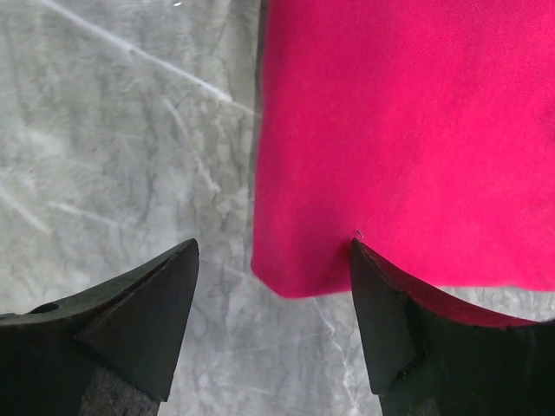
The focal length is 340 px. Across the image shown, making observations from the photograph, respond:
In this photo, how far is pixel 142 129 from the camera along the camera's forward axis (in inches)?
5.69

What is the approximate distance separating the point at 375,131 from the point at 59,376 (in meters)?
0.13

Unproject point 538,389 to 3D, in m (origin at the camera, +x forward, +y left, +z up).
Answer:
(0.042, -0.032, -0.023)

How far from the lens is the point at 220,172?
0.15 meters

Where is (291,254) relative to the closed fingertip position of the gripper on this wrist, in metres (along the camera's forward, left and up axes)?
(0.016, -0.009, -0.005)

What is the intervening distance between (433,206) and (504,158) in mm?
37

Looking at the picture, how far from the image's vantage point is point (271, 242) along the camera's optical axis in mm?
164

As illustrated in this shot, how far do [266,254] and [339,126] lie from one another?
0.07 meters

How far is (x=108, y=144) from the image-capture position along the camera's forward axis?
0.476ft

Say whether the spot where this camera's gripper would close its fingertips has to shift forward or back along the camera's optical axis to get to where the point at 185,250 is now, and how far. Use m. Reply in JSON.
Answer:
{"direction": "back", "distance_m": 0.018}

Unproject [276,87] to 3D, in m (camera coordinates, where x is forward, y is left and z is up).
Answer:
(0.139, 0.003, 0.048)

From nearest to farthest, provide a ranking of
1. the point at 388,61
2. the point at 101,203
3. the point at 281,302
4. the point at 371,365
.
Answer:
the point at 371,365, the point at 388,61, the point at 101,203, the point at 281,302

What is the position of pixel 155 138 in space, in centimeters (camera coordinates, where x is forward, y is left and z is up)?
(14.6, 5.5, 2.9)

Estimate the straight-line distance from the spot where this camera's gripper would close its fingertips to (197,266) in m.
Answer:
0.03

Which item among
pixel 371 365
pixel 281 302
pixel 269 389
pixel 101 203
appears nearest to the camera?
pixel 371 365

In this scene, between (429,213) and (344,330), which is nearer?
(429,213)

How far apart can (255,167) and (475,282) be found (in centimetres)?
13.2

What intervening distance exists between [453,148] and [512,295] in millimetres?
114

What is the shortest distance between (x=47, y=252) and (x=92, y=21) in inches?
4.14

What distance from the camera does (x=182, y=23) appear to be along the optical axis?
132 millimetres

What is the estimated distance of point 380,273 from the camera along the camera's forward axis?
10.4cm

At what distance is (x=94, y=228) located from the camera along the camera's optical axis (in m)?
0.16

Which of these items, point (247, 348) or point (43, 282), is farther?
point (247, 348)

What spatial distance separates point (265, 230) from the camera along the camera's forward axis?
0.537 ft

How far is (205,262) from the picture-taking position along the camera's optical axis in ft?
0.56

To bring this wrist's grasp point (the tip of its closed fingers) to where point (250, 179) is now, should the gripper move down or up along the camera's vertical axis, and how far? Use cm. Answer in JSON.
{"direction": "up", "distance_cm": 3.1}

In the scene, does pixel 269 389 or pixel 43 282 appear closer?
pixel 43 282
